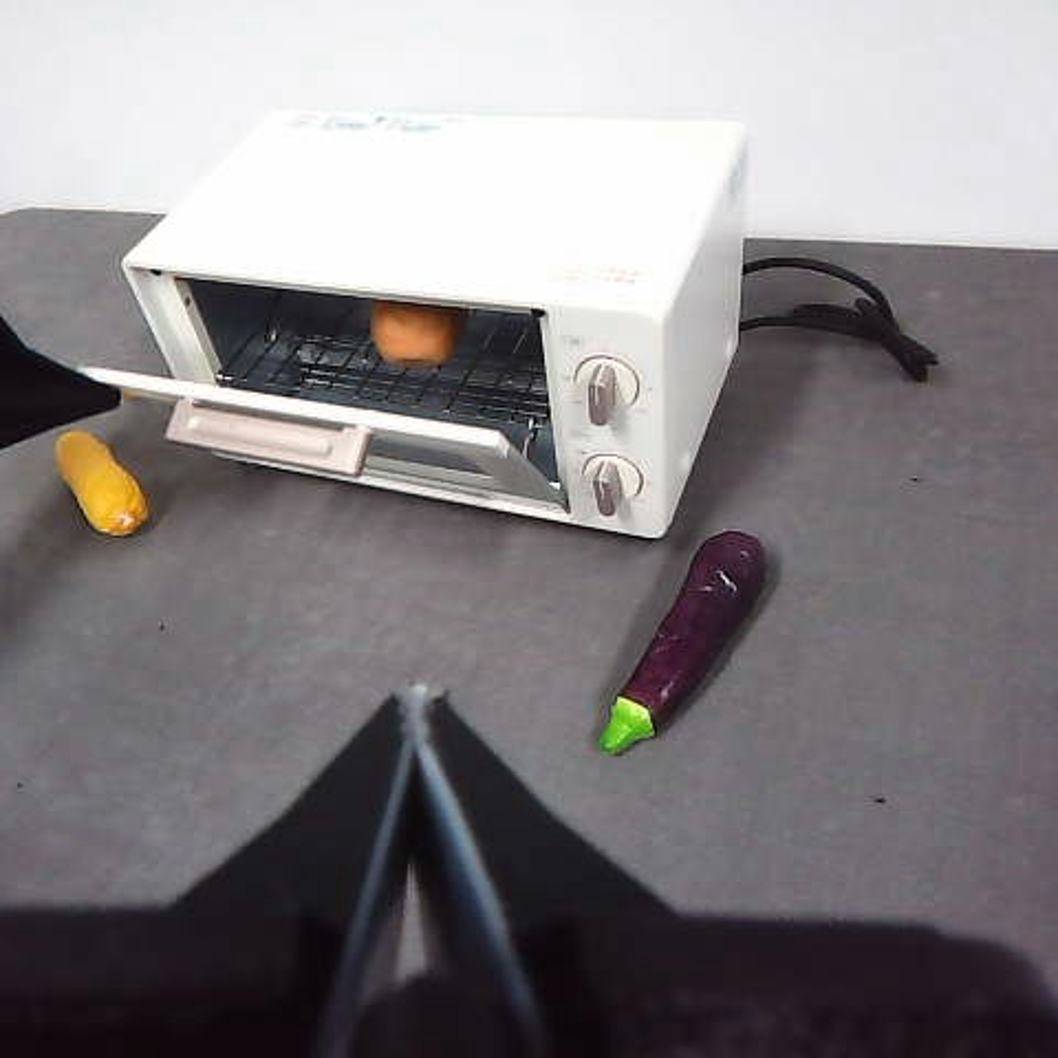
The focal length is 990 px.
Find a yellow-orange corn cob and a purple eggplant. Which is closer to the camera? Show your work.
Yellow-orange corn cob: at (102, 483), depth ≈ 75.2 cm
Purple eggplant: at (693, 635), depth ≈ 57.8 cm
Compare the depths: 57.8 < 75.2
Closer to the camera: purple eggplant
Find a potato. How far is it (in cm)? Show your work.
Location: (411, 331)
Opposite edges: (371, 332), (455, 340)
Apparent span = √((455 - 371)² + (340 - 332)²) = 84 px
True span ≈ 5.4 cm
Distance = focal length × true span / apparent span = 990 × 5.4 / 84 = 63.6 cm
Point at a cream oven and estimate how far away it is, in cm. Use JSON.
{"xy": [472, 186], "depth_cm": 63.3}
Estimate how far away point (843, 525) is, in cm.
65.9
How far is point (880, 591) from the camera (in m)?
0.618
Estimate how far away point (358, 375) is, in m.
0.730
